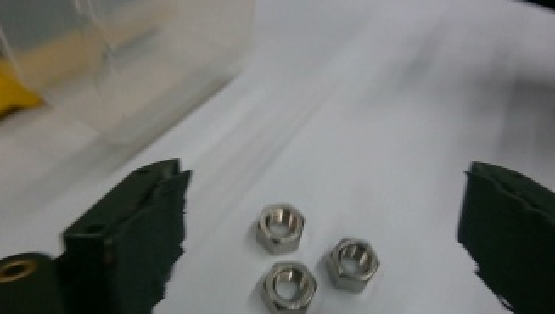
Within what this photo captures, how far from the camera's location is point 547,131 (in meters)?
0.263

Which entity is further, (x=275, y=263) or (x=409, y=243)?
(x=409, y=243)

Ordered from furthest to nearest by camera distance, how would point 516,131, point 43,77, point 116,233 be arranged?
point 516,131 > point 43,77 > point 116,233

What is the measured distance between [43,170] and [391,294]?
0.610 ft

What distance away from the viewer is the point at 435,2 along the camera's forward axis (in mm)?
397

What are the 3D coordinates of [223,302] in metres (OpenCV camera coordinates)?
(-0.023, 0.063, 0.156)

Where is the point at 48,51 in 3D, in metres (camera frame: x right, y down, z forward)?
(-0.097, -0.044, 0.159)

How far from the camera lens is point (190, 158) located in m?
0.211

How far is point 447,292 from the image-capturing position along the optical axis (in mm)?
169

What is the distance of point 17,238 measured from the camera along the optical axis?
16.7 cm

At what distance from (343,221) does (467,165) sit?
0.098 metres

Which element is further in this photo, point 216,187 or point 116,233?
point 216,187

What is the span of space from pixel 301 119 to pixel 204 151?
6.8cm

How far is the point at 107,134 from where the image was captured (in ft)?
0.587

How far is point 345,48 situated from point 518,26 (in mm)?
212

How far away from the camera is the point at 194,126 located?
229 millimetres

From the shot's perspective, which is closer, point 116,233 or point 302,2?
point 116,233

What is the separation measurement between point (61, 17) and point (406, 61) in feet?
0.830

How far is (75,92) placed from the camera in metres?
0.171

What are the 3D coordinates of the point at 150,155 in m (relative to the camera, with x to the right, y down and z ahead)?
(-0.071, -0.001, 0.209)

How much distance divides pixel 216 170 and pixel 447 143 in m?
0.152

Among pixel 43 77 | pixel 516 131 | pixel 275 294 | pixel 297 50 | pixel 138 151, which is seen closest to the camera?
pixel 275 294

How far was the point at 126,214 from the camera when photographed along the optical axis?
7.3cm
